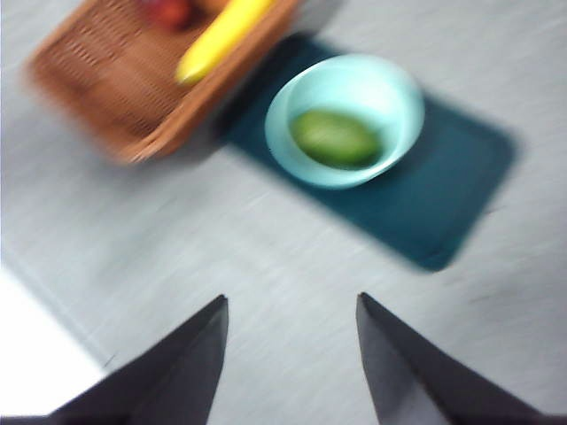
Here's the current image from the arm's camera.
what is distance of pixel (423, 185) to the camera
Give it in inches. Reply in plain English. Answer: Roughly 14.6 inches from the viewpoint.
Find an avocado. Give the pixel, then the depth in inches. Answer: (336, 138), 13.6 inches
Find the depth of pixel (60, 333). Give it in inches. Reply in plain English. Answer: Pixel (60, 333) sits about 15.0 inches away.
